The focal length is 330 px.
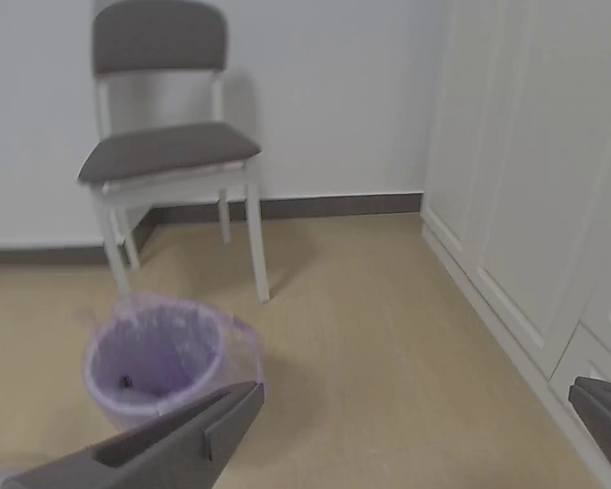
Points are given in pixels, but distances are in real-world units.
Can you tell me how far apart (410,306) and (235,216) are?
2.624 feet

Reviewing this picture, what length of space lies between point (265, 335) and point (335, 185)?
0.711m

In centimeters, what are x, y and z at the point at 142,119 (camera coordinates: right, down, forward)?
(-61.9, -43.8, 118.5)

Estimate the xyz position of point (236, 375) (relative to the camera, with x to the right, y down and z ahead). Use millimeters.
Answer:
(-108, 191, 495)

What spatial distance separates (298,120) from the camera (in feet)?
3.979

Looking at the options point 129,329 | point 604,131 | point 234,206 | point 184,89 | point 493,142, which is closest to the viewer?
point 604,131

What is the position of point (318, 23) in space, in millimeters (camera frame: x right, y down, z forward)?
(5, -759, 1035)

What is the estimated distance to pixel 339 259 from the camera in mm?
1139

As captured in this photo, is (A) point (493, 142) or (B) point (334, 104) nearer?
(A) point (493, 142)

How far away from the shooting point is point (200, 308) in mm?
591

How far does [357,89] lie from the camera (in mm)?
1156

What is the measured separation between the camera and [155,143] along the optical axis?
79.3 centimetres

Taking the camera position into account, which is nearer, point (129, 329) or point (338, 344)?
point (129, 329)

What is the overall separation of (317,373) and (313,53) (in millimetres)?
1016

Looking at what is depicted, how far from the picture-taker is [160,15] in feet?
2.693

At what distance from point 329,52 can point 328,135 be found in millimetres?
305

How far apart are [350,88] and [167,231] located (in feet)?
2.928

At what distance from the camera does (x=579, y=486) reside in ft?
1.311

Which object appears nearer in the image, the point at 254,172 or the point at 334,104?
the point at 254,172

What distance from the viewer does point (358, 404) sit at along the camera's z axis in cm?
66.5

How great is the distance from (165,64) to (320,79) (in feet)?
1.734

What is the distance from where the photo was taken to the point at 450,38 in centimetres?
84.0

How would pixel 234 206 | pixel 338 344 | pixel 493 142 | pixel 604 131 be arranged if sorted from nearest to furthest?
pixel 604 131 < pixel 493 142 < pixel 338 344 < pixel 234 206
